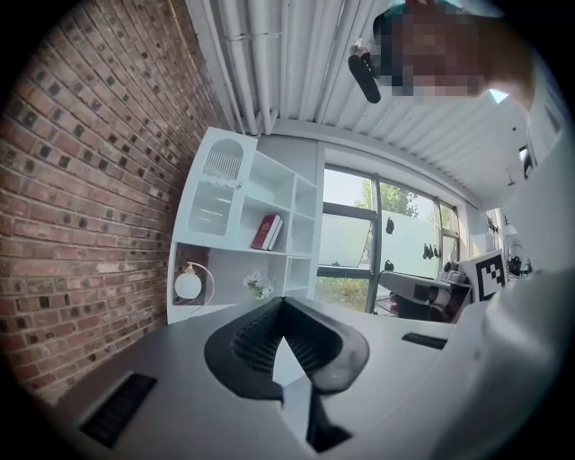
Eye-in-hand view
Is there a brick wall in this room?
Yes, a brick wall runs along the left side.
In this picture, how far from the camera is the arched white slatted cabinet door located at (222,163), in centimetres?
66.5
In this image, which is closer: the red book located at (267,231) or the point at (287,157)?
red book located at (267,231)
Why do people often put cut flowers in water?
Water keeps the cut flowers fresh for longer.
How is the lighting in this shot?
Bright, with daylight from the windows
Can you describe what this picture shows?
A wide-angle view across a grey tabletop shows dark gripper jaws in front, a white cabinet with shelves, a brick wall, large windows and a person with a blurred-out face at the upper right.
What's the camera's distance to the point at (252,311), in centimetres?
8.1
what is distance of the round white globe lamp located at (188,285) to the camera
Measure in centimetres.
54.3
